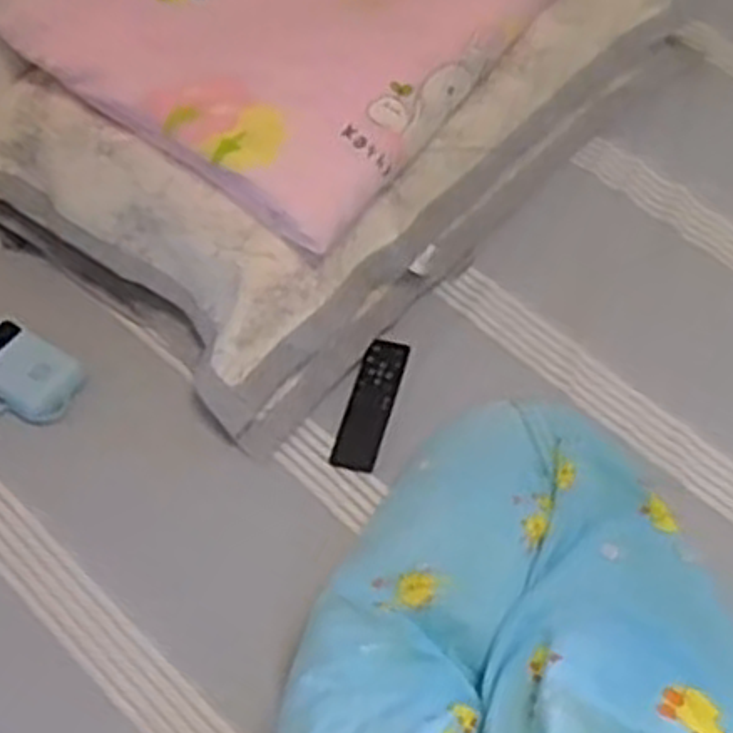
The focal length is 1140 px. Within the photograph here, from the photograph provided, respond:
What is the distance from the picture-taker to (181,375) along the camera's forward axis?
3.495ft

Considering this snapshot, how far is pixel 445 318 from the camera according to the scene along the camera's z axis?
1.103 meters

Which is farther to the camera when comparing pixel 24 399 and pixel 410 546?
pixel 24 399

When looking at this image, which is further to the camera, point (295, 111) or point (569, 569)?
point (295, 111)

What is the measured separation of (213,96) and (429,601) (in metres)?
0.450

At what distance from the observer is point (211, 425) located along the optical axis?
3.465 feet

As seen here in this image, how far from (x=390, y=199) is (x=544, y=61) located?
0.226m

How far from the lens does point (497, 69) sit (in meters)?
1.071

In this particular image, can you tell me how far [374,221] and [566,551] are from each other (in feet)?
1.119

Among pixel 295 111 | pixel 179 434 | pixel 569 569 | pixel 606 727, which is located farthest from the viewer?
pixel 179 434

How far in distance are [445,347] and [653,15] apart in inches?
16.54

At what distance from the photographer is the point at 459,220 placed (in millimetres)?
1140

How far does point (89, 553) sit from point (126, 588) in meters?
0.047

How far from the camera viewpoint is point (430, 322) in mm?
1102

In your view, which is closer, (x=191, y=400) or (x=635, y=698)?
(x=635, y=698)

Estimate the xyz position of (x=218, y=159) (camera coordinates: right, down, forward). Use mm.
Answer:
(-122, -171, 947)

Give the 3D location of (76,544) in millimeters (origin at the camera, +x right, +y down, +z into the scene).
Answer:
(-255, 156, 1041)

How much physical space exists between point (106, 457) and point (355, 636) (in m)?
0.342

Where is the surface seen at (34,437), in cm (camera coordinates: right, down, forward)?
(-29.9, 6.3, 106.3)

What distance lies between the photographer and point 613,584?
860 mm

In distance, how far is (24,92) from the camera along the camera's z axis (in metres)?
1.033

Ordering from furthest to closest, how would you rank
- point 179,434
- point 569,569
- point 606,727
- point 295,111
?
point 179,434 → point 295,111 → point 569,569 → point 606,727

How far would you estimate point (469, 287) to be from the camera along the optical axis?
1124 millimetres
